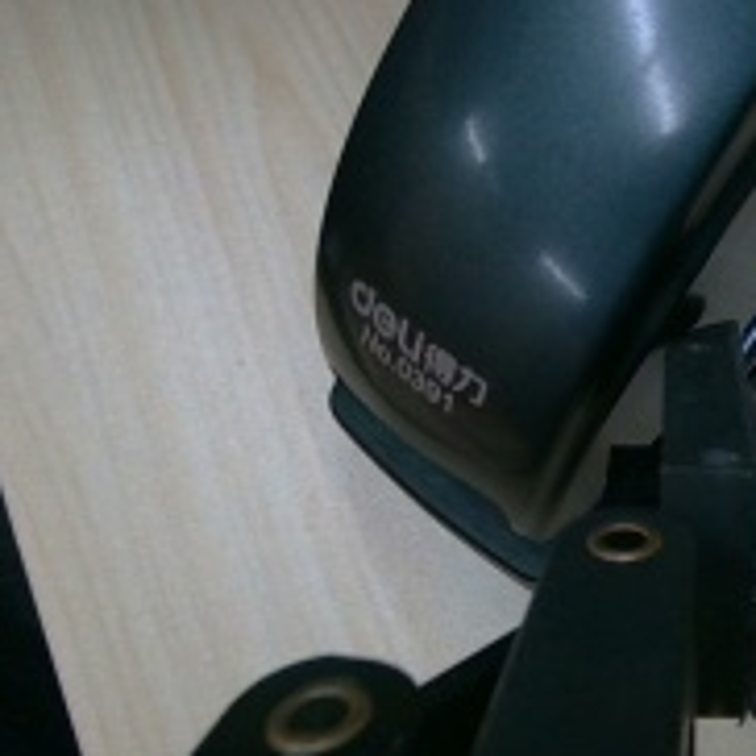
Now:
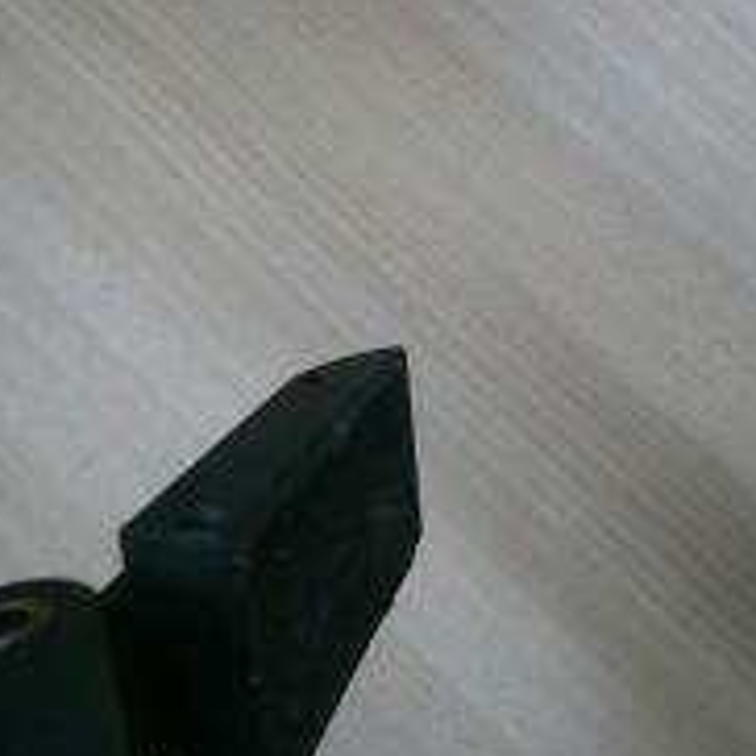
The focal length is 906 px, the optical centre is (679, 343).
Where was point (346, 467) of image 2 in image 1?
on the gripper
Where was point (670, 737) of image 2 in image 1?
out of view
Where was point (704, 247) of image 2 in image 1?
out of view
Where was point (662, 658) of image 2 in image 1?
out of view
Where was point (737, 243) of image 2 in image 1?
out of view
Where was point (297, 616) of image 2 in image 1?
on the gripper
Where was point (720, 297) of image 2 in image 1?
out of view
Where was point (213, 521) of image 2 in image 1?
on the gripper
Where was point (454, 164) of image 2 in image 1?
out of view
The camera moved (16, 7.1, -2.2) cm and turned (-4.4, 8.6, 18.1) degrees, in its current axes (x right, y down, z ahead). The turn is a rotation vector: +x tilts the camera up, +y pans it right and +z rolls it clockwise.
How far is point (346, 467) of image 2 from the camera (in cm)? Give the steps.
In image 1: it moves with the camera, so can't triangulate
Estimated depth ≈ 7.9 cm
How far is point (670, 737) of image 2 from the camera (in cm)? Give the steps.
In image 1: out of view, so can't triangulate
Estimated depth ≈ 14.1 cm
